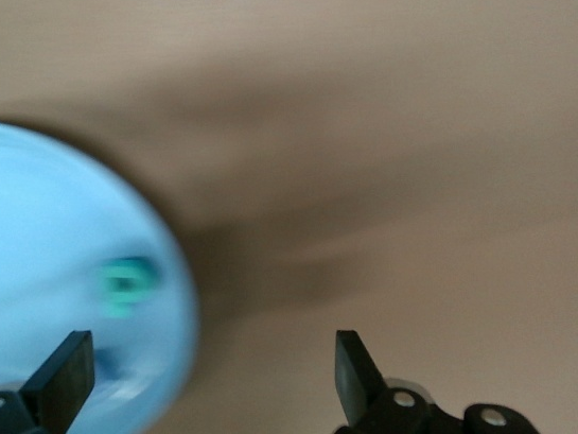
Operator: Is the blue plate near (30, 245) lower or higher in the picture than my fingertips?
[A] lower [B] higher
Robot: [B]
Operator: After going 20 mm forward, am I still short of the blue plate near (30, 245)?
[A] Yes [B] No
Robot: [A]
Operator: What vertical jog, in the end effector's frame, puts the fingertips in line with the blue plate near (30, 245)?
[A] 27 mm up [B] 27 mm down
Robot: [A]
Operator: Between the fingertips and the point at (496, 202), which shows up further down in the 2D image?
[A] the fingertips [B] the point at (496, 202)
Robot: [A]
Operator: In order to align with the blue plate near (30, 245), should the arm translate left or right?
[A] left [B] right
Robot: [A]
